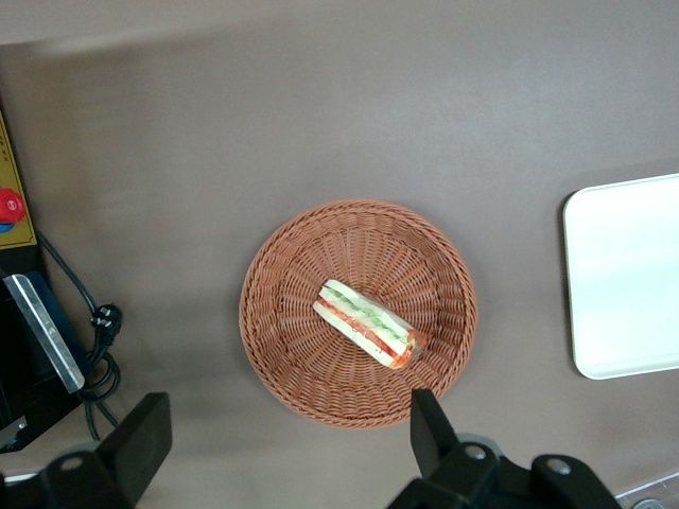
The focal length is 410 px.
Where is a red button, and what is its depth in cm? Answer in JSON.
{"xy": [9, 207], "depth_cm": 49.4}
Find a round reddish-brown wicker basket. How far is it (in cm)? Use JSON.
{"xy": [292, 339], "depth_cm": 55.9}
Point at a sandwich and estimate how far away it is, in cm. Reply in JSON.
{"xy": [368, 323], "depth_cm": 46.8}
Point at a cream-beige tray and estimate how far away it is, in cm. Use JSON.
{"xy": [626, 276], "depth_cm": 55.3}
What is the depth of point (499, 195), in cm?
54.2
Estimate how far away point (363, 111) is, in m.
0.529
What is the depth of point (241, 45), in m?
0.519
